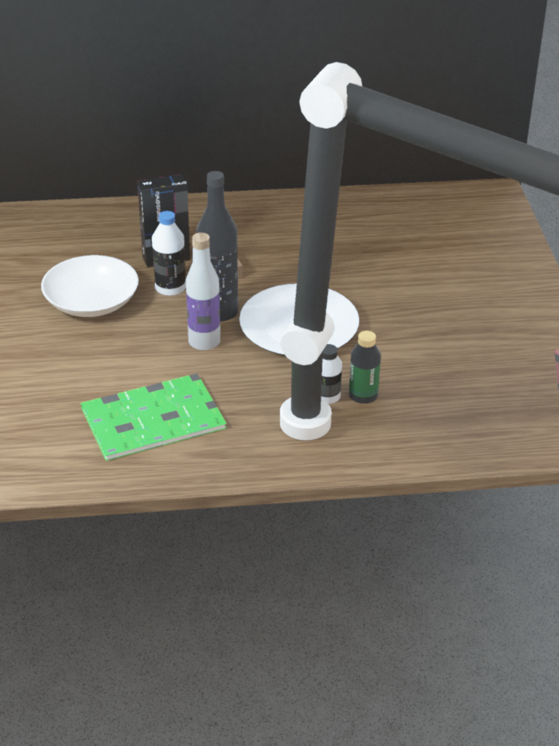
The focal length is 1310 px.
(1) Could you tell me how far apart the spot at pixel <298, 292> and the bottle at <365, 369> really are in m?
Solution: Around 0.26 meters
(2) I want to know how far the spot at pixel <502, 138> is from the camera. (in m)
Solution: Around 1.80 meters
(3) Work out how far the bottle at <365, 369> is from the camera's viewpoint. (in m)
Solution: Around 2.29 meters
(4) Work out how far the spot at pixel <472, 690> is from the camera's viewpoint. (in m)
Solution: Around 2.76 meters
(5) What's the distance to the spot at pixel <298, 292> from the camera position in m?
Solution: Around 2.09 meters
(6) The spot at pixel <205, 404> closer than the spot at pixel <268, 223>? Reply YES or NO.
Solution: YES
